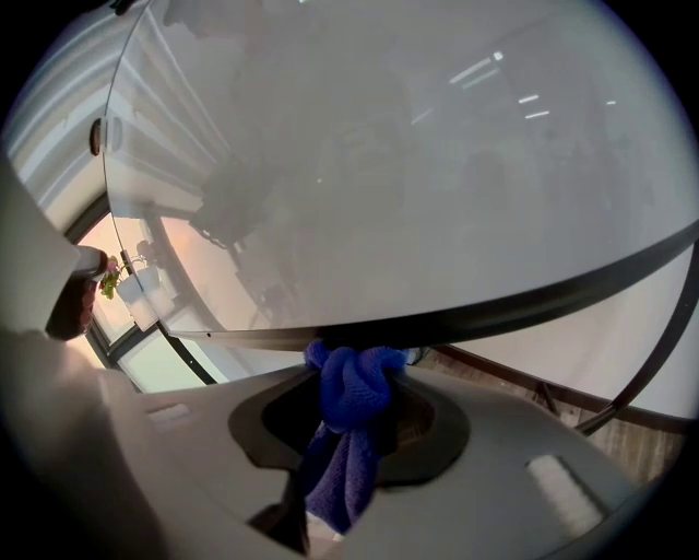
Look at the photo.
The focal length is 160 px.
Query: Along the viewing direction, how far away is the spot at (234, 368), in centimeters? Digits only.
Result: 68.3
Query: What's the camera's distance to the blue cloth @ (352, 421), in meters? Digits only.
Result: 0.074
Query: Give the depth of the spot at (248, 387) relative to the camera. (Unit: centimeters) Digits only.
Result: 6.1
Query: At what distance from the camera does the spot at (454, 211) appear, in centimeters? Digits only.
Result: 5.0
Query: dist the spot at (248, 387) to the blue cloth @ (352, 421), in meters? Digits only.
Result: 0.057
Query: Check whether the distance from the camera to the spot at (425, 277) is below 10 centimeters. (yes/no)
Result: yes
